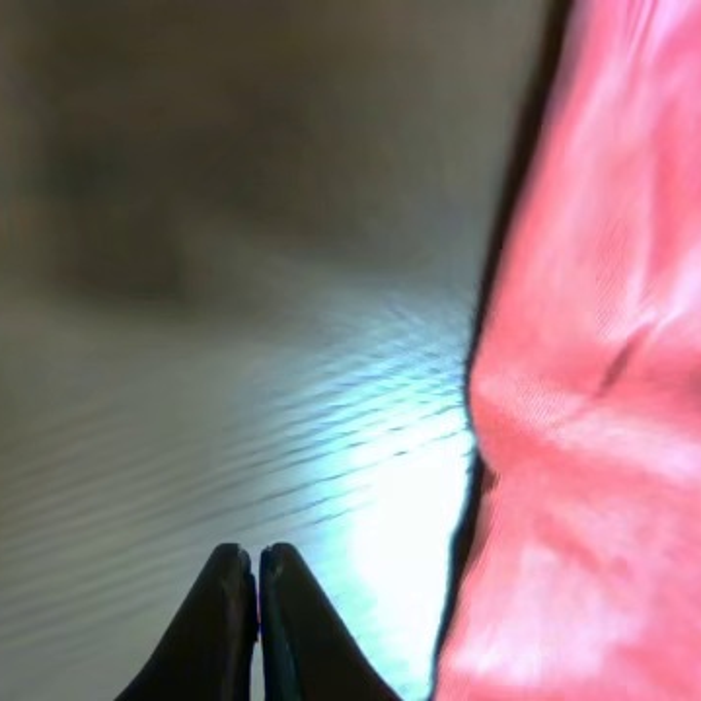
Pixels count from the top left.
Q: Required end-effector translation to the red fabric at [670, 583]?
A: 9.8 centimetres to the right, 4.1 centimetres down and 3.8 centimetres forward.
